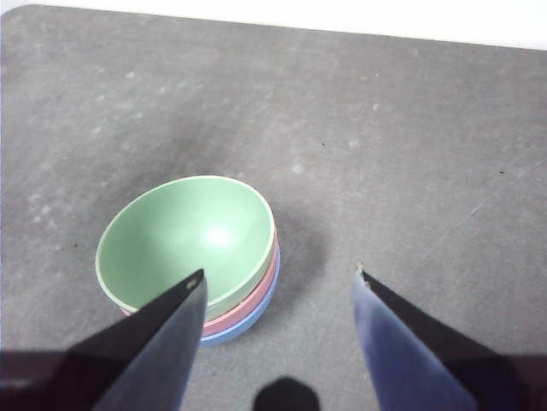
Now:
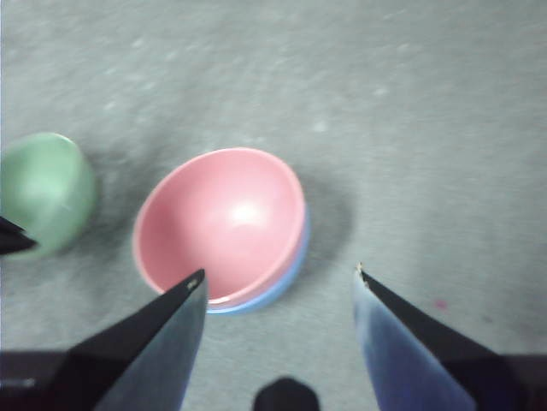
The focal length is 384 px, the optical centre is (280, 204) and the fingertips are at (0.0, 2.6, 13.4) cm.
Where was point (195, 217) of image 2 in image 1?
[167, 236]
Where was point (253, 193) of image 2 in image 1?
[227, 217]
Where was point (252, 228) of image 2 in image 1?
[223, 250]
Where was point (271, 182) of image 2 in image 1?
[245, 208]
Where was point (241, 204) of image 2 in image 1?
[214, 226]
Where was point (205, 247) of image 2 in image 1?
[174, 267]
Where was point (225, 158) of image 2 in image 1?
[203, 183]
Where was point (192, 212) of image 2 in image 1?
[164, 232]
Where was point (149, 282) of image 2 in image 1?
[117, 302]
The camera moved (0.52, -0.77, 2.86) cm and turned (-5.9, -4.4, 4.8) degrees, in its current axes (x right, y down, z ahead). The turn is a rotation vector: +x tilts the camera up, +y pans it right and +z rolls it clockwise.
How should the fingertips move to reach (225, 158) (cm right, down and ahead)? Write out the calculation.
In image 1: (203, 183)
Lens distortion: small
Without the rotation = (203, 183) rotated by (5.9, 4.4, -4.8) degrees = (230, 149)
Disparity in y = 149 − 158 = -9 px, too small to triangulate
Depth ≈ 37.4 cm
Right of the camera = (x − centre x) × depth / focal length = (225 − 280) × 37.4 / 384 = -5.4 cm
Down from the camera = (y − centre y) × depth / focal length = (158 − 204) × 37.4 / 384 = -4.5 cm
From the fingertips = (right, down, depth) − fingertips = (-5.4, -4.5, 37.4) − (0.0, 2.6, 13.4) = (-5.4, -7.1, 24.0) cm
Between the fingers? no
